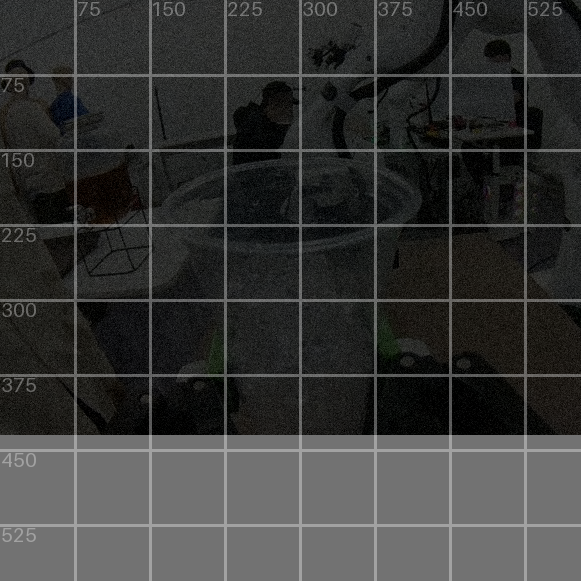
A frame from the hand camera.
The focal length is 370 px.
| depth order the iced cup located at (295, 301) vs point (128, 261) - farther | point (128, 261) |
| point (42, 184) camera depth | 6.0 feet |
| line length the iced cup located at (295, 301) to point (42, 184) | 7.4 feet |
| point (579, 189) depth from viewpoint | 1.8 feet |
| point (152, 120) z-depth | 12.3 feet |
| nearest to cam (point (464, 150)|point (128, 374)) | point (128, 374) |
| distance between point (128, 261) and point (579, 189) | 3.4 feet |
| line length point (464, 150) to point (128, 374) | 9.0 feet |
